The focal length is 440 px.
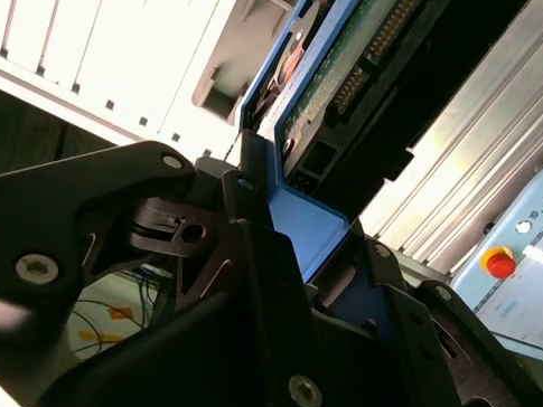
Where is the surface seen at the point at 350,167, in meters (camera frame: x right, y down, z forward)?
(0.022, -0.010, 0.125)

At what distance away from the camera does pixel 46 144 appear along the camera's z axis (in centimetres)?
137.1

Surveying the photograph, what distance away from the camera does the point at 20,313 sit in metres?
0.063

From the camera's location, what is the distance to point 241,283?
84mm

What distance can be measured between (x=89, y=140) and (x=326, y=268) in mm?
1375

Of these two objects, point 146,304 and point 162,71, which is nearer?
point 162,71

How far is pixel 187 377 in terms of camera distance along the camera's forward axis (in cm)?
6.4

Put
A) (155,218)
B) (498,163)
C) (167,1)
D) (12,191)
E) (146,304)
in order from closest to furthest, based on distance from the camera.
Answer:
(12,191)
(155,218)
(167,1)
(498,163)
(146,304)

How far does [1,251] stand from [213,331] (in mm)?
36

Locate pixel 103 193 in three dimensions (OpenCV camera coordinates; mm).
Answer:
(-34, -2, 89)

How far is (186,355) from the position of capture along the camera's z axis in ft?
0.221

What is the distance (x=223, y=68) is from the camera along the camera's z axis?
0.458 meters

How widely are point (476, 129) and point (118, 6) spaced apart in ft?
1.308

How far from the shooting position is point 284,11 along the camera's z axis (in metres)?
0.422

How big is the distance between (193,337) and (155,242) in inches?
1.77

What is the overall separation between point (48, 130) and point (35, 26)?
1.010 m

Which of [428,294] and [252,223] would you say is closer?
[252,223]

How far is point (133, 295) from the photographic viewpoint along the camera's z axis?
149.7 centimetres

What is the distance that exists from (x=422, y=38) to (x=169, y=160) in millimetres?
68

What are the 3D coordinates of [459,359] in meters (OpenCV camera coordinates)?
(0.046, 0.038, 0.108)

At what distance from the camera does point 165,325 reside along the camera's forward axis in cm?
7.2

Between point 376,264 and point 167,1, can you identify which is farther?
point 167,1

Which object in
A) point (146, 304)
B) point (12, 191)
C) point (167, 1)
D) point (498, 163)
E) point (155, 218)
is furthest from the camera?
point (146, 304)
